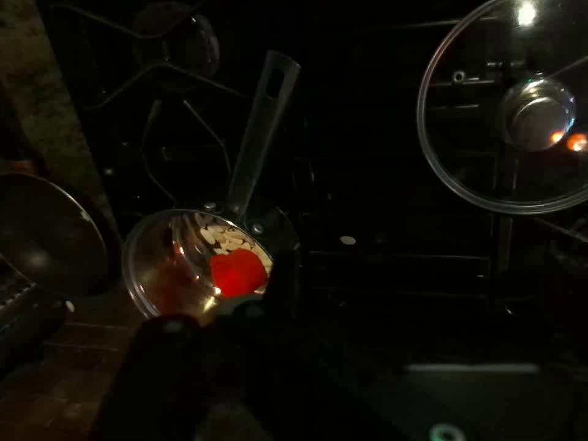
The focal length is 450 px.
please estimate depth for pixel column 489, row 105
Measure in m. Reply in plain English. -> The z-distance from the camera to pixel column 489, row 105 is 0.395 meters.
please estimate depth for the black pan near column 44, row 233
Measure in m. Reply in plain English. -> The z-distance from the camera to the black pan near column 44, row 233 is 0.704 meters.
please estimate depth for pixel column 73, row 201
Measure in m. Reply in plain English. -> The z-distance from the camera to pixel column 73, row 201 is 0.635 meters.
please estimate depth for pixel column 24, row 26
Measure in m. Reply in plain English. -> The z-distance from the camera to pixel column 24, row 26 is 0.557 meters.
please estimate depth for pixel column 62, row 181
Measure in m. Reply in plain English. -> The z-distance from the camera to pixel column 62, row 181 is 0.657 meters.
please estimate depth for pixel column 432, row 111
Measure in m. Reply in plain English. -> The z-distance from the camera to pixel column 432, row 111 is 0.413 meters.
